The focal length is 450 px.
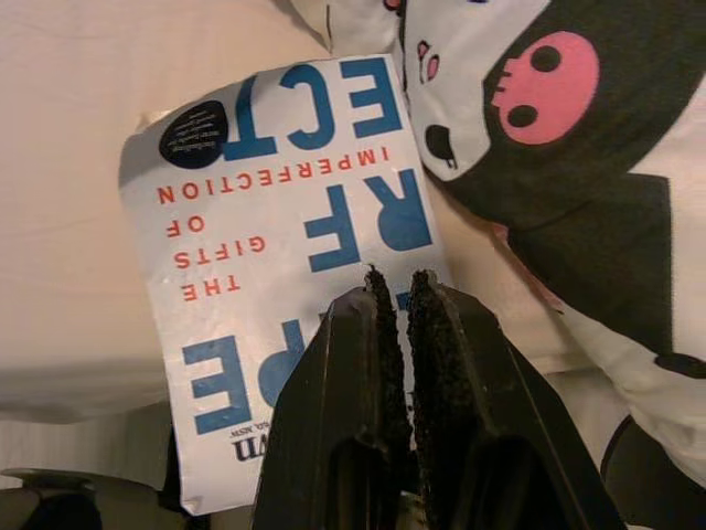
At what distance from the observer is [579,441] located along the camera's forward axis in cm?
6.3

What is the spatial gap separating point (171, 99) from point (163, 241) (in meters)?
0.11

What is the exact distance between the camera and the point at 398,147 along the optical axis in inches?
8.31

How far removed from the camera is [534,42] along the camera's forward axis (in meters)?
0.15

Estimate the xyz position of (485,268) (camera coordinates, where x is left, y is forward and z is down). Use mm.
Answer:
(-67, 224, 3)

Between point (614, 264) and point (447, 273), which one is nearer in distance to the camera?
point (614, 264)

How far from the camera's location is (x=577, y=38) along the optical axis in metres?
0.15

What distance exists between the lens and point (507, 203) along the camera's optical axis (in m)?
0.19

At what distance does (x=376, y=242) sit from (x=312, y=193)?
3.7 centimetres

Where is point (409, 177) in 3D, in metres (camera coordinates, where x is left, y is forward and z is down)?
(-0.027, 0.211, -0.040)

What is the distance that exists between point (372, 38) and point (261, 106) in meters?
0.06

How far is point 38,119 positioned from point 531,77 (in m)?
0.28

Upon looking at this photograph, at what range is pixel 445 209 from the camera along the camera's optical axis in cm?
22.1

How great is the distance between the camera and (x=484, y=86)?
0.17 metres

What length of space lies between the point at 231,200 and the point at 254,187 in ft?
0.04

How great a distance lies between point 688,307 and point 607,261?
31 mm

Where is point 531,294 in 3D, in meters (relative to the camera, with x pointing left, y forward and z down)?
(-0.091, 0.225, 0.016)

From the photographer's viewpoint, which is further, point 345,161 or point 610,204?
point 345,161

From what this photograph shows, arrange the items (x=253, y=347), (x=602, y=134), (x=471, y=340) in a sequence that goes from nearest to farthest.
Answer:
(x=471, y=340) < (x=602, y=134) < (x=253, y=347)

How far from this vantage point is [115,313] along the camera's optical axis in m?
0.24

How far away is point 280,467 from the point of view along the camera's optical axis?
61 mm

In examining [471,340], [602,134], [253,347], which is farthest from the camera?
[253,347]

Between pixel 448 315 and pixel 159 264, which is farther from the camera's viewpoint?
pixel 159 264
